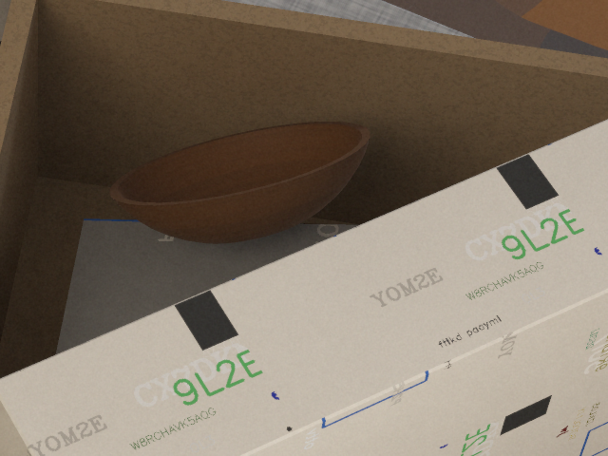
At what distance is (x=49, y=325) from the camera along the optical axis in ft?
3.284

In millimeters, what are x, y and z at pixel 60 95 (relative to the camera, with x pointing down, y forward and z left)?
(-51, 994, 94)

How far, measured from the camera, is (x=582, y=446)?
0.871 meters

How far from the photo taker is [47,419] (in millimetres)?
737

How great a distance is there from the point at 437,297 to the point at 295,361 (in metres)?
0.049

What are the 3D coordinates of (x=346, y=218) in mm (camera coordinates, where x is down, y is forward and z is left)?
(-4, 1039, -17)

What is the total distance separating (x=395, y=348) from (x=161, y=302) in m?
0.189

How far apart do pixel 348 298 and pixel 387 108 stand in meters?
0.219

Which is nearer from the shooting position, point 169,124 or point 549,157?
point 549,157

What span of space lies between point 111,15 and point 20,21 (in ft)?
0.116

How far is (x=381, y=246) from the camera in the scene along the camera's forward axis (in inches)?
30.73

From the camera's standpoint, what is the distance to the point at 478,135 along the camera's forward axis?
0.983 meters

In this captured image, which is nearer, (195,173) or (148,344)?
(148,344)

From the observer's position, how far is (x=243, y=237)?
35.71 inches

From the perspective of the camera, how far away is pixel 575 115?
38.02 inches

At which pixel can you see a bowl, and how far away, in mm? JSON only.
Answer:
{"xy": [240, 173], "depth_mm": 968}

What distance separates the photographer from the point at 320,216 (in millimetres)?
1039
